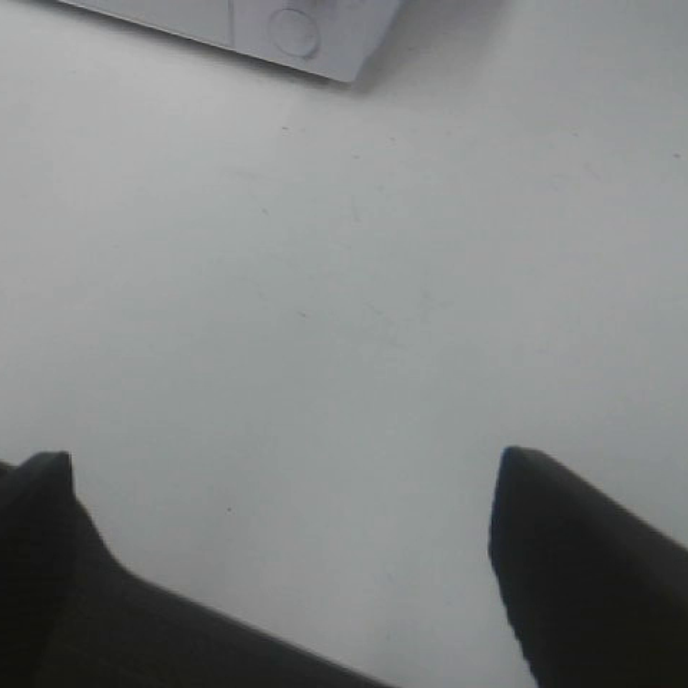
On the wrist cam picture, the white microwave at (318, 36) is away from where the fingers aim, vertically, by 0.075 metres up.
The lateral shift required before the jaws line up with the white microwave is 0.033 metres right.
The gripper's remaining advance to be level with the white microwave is 0.405 metres.
